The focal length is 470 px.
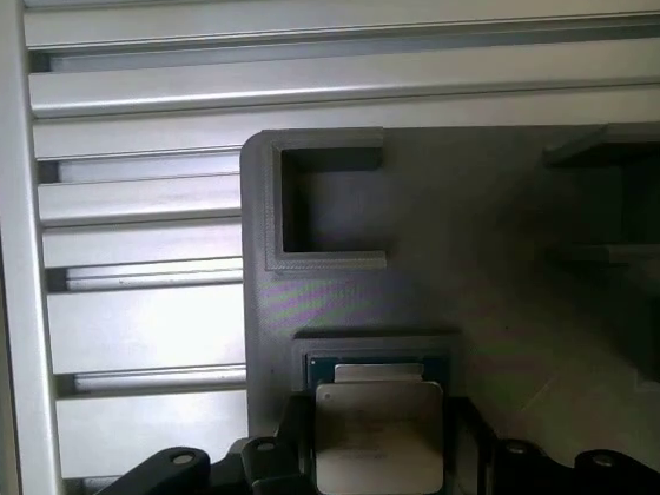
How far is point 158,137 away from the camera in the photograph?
0.17 meters

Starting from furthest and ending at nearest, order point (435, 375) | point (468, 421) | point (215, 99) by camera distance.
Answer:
point (215, 99), point (435, 375), point (468, 421)

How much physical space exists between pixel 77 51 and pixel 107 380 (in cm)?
12.1

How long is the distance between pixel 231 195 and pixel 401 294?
2.75 inches

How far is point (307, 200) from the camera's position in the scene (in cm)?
16.3

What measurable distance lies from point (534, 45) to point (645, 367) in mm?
122

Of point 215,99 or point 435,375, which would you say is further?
point 215,99

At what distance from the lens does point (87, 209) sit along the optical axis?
17.1cm

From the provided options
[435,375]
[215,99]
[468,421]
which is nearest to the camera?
[468,421]

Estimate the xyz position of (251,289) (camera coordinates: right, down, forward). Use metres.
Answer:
(-0.027, 0.015, 0.162)

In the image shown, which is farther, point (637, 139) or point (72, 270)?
point (72, 270)

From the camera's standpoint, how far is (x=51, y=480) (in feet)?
0.56

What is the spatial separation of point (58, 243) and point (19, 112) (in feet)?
0.16

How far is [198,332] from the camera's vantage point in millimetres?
169

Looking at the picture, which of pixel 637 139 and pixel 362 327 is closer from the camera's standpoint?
pixel 637 139

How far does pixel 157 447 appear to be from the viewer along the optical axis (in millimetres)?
170

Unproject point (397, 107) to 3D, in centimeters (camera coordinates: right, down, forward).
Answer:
(2.4, -5.0, 16.7)

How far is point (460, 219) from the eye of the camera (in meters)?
0.16

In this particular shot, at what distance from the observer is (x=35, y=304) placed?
0.562 feet

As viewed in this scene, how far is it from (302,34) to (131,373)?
5.45 inches

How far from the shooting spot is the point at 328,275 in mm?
161

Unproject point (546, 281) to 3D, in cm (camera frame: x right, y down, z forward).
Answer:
(7.6, 1.2, 15.9)

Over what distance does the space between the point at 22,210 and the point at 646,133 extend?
0.672 ft
